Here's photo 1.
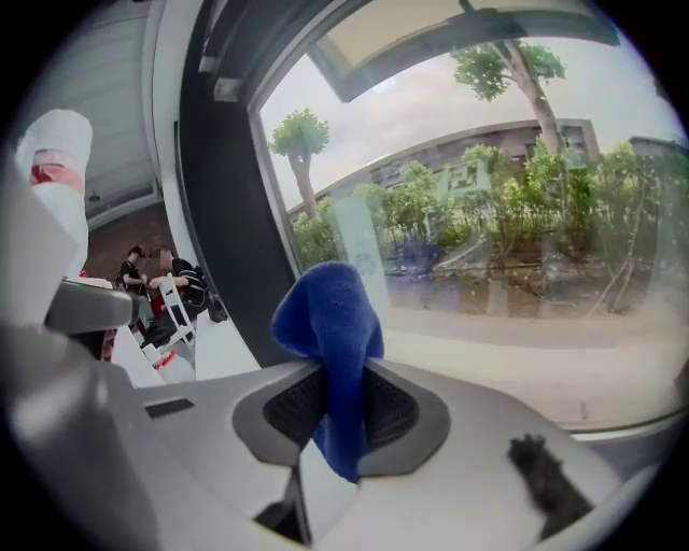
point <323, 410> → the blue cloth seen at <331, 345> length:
49 mm
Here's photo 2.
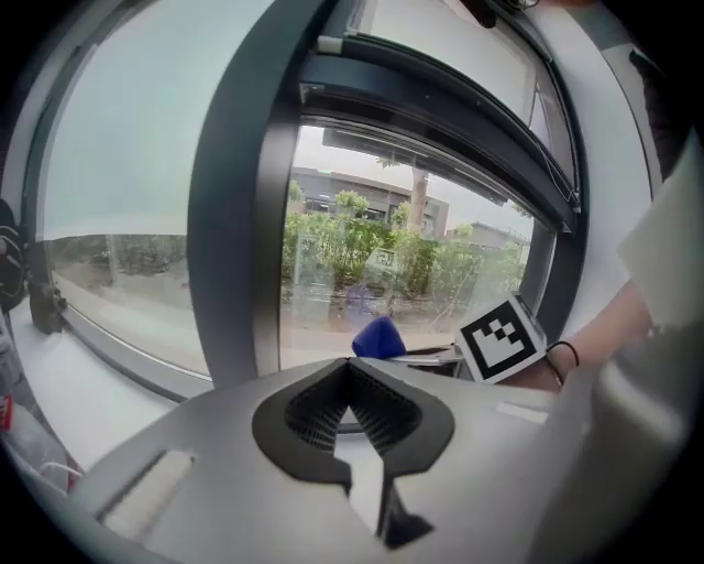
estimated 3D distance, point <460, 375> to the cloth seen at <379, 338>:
113 mm
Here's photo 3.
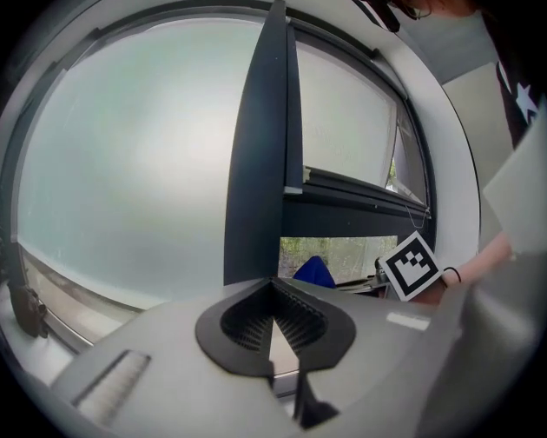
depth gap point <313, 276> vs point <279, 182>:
27 mm
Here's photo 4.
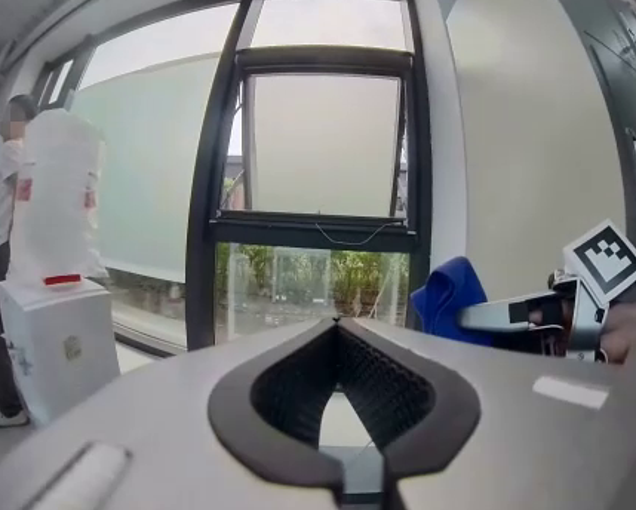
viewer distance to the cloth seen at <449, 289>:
226 mm
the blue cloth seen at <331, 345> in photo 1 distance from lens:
89 mm
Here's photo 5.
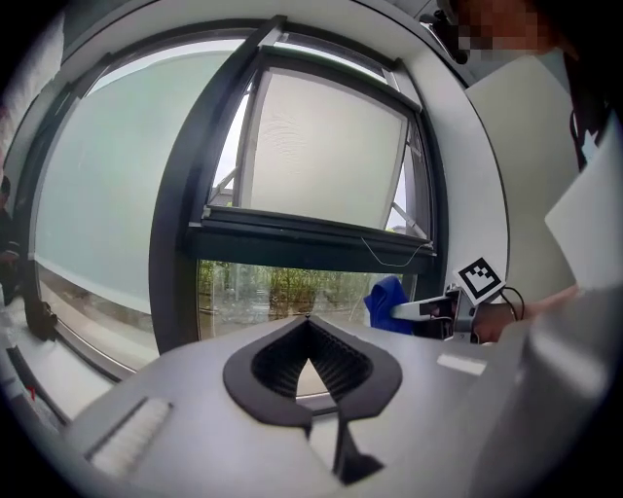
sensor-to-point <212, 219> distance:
303 mm
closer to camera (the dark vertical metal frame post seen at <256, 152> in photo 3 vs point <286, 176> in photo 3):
the dark vertical metal frame post seen at <256, 152> in photo 3
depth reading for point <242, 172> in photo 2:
122 mm
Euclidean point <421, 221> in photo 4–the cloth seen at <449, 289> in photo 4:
641 mm
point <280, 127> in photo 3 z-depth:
175 mm
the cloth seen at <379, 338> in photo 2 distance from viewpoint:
222 mm
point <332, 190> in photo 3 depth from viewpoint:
238 mm
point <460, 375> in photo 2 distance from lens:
129 mm
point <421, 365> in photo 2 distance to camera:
167 mm
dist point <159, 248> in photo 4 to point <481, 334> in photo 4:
1264 mm
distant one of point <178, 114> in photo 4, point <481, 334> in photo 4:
point <178, 114> in photo 4
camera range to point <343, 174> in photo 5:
628 mm
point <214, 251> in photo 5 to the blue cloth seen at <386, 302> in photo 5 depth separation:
83 mm
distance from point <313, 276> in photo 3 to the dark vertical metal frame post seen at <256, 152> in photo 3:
210 mm
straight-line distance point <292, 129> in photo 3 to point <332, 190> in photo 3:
138 mm
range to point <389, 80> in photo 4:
858 mm
